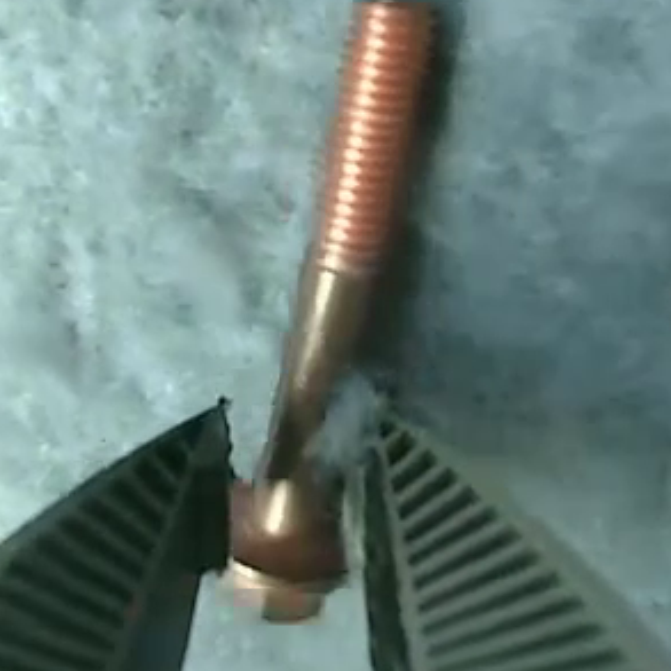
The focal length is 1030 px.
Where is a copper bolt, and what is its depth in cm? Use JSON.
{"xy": [285, 511], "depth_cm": 11.4}
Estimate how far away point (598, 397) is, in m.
0.122
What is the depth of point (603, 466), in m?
0.125
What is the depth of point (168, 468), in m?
0.113
